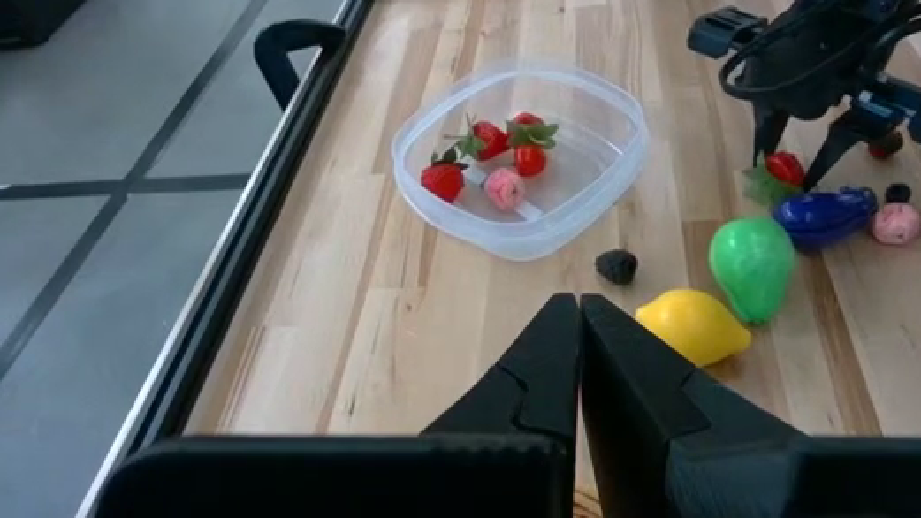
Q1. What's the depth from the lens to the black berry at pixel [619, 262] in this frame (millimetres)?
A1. 381

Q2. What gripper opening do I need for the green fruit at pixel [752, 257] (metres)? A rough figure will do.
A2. 0.05

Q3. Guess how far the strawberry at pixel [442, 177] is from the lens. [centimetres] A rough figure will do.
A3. 46

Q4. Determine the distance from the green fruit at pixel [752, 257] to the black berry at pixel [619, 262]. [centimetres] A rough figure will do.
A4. 9

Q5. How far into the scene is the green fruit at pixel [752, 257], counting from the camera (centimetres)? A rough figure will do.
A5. 33

